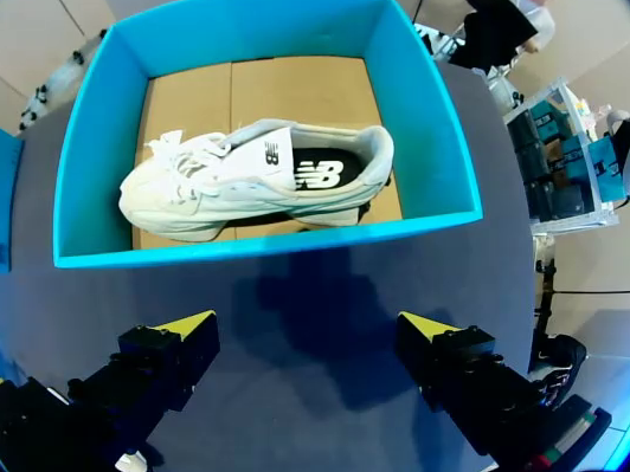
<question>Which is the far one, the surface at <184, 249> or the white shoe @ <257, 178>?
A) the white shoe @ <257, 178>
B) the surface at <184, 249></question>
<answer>A</answer>
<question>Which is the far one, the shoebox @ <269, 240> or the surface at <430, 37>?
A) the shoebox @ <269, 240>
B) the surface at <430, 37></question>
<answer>B</answer>
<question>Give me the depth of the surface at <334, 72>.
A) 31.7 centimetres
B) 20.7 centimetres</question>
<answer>A</answer>
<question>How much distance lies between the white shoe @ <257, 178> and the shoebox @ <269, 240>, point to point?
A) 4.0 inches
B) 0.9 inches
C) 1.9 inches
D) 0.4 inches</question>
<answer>C</answer>
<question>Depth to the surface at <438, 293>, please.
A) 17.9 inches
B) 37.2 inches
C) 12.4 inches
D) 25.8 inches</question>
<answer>C</answer>
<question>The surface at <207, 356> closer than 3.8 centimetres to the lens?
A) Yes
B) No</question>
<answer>B</answer>
